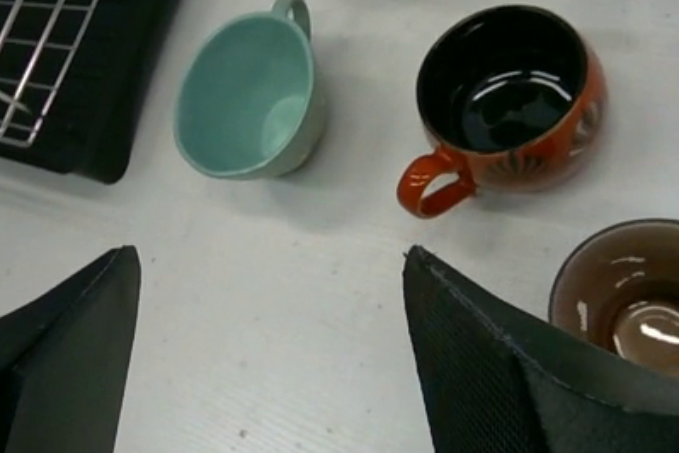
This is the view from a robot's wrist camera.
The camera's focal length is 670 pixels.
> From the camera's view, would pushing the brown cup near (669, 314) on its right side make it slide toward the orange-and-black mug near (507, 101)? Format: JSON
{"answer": "yes"}
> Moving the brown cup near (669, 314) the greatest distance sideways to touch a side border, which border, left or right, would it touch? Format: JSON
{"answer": "left"}
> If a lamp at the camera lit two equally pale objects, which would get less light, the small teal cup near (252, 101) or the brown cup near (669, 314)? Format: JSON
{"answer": "the small teal cup"}
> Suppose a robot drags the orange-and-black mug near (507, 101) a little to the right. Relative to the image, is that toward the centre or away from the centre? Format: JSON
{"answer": "away from the centre"}
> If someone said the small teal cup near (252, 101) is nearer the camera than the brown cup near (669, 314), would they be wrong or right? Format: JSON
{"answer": "wrong"}
